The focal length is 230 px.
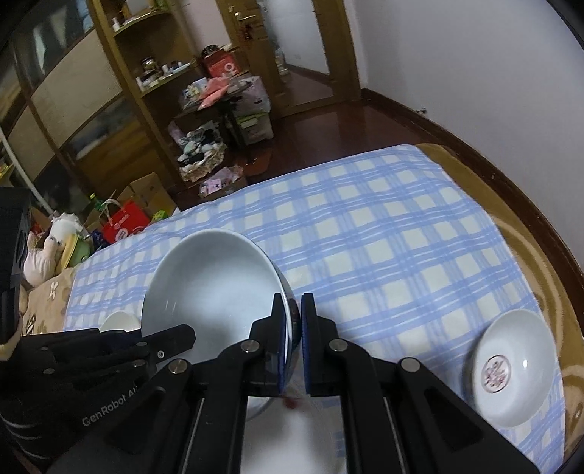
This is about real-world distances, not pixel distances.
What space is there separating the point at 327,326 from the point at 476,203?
0.331m

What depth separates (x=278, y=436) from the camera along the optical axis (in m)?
0.158

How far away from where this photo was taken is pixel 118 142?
1052 mm

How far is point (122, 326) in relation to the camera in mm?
229

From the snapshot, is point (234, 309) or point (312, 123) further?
point (312, 123)

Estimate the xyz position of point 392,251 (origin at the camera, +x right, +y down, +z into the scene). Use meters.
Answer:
(0.119, 0.017, 0.259)

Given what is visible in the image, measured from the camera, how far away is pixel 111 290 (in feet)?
1.196

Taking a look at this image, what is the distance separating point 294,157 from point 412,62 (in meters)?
0.992

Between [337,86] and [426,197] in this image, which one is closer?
[426,197]

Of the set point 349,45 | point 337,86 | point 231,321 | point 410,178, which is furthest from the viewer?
point 337,86

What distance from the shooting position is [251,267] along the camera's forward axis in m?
0.148

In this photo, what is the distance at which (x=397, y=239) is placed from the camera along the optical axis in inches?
10.52

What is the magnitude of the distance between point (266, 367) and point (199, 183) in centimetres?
127.3

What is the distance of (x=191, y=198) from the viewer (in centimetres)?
126.1

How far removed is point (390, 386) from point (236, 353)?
0.055 metres

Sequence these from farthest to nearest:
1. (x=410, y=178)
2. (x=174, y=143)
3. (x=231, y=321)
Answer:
(x=174, y=143)
(x=410, y=178)
(x=231, y=321)

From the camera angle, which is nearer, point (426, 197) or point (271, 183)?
point (426, 197)

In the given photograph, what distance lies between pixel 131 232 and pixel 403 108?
1.830 m

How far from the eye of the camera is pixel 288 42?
2807 millimetres

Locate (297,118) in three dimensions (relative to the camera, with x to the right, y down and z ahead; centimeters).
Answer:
(4.3, -96.0, 171.9)

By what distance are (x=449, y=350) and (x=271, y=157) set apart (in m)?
1.368

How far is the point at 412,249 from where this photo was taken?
0.252 meters

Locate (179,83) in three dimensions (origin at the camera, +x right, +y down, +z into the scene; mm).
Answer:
(-669, -921, 1057)
